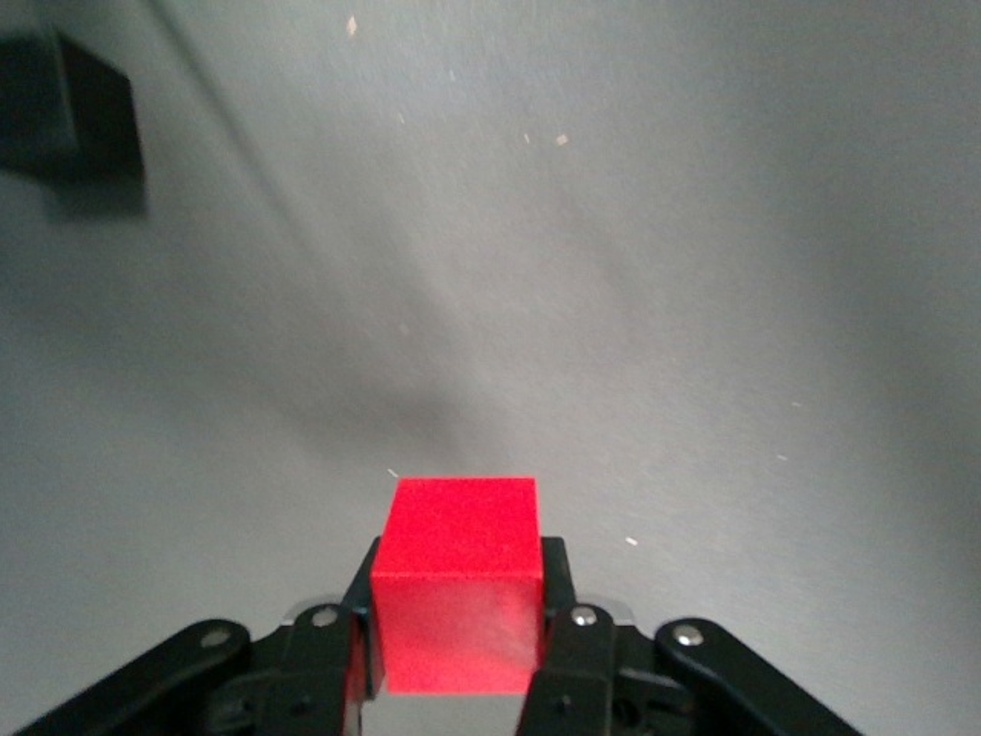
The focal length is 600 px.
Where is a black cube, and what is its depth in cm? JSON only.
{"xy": [85, 105], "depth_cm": 19.1}
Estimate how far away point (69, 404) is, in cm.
21.8
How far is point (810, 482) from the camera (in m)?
0.223
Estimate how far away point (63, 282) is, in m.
0.214
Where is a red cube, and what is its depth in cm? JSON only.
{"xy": [457, 575], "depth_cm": 11.6}
